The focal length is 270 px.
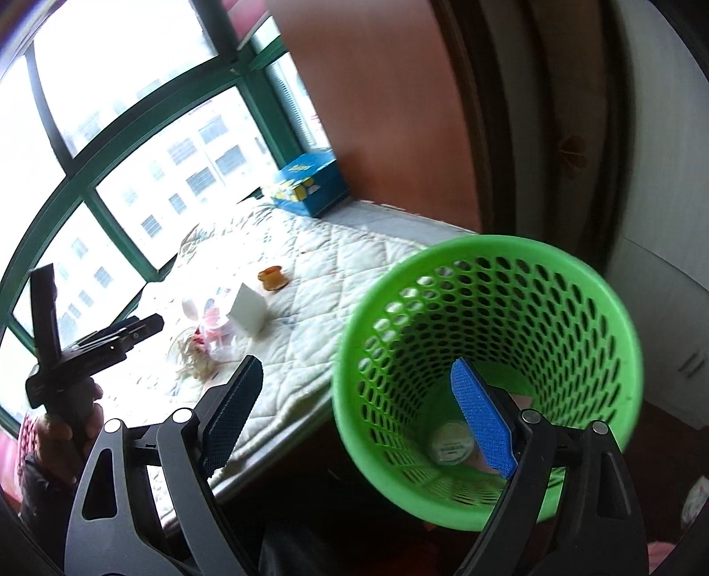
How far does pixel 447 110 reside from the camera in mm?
246

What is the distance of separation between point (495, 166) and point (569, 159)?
0.984ft

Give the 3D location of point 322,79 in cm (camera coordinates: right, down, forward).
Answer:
(-5.5, -32.9, 33.9)

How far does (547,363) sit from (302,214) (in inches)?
21.23

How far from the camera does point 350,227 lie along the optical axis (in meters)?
0.49

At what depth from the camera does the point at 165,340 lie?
472 mm

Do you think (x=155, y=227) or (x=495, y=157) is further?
(x=155, y=227)

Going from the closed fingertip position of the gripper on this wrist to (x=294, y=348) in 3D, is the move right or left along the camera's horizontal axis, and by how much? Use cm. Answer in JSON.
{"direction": "left", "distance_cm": 7.9}

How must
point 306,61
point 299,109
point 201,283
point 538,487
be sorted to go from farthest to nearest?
point 299,109 → point 201,283 → point 306,61 → point 538,487

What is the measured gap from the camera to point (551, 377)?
0.28 m

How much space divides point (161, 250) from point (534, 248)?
3.194 ft

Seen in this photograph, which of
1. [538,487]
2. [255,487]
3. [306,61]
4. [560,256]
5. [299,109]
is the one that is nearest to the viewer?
[538,487]

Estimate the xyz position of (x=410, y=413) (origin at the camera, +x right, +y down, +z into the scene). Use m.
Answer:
(0.073, 0.175, 0.342)

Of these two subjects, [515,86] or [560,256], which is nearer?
[560,256]

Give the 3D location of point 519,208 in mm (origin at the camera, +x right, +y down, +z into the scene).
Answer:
(261, -127, 372)

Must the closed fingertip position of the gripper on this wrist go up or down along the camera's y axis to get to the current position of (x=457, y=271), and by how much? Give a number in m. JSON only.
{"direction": "up", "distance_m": 0.053}

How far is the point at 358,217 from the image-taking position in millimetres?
504

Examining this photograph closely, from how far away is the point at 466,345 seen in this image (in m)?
0.38

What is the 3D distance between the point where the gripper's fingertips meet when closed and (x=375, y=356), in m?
0.15

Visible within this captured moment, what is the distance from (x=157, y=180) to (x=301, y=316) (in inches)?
28.31

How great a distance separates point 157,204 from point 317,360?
0.78m

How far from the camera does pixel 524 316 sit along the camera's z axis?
29.5 centimetres

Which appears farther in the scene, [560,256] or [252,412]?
[252,412]

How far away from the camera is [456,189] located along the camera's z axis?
0.33m

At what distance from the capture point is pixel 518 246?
248 millimetres

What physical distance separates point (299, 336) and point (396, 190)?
0.28m

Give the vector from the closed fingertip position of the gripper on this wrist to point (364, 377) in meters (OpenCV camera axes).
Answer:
(0.006, 0.046, 0.109)
